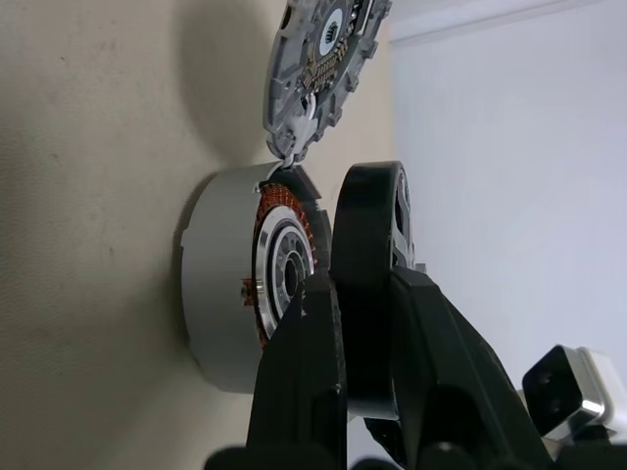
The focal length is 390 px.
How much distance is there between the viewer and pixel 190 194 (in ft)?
0.44

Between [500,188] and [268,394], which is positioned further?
[500,188]

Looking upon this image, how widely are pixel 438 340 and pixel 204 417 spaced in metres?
0.10

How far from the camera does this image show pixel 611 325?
0.70 meters

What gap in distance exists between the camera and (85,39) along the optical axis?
0.10 meters

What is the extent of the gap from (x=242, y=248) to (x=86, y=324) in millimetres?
48

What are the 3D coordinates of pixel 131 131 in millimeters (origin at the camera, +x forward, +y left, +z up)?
(109, 52, 30)

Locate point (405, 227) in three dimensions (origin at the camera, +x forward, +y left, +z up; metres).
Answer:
(0.126, -0.030, 0.003)

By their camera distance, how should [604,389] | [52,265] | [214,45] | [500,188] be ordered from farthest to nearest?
[500,188], [604,389], [214,45], [52,265]

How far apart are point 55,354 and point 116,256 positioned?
28 millimetres

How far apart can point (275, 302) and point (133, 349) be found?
0.158 ft

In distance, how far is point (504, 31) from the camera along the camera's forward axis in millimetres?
876

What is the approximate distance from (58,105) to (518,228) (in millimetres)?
838

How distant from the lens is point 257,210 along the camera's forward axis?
0.426 ft

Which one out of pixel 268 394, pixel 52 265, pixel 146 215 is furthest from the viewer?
pixel 146 215

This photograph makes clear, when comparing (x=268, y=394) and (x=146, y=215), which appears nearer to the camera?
(x=268, y=394)

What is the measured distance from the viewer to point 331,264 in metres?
0.10

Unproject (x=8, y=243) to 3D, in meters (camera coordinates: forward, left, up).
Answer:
(0.076, 0.061, -0.001)

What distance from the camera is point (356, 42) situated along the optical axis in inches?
6.22

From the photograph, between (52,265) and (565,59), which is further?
(565,59)

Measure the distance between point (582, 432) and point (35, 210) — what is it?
0.24 metres

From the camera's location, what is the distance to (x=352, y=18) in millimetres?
150

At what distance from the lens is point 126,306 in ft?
0.34
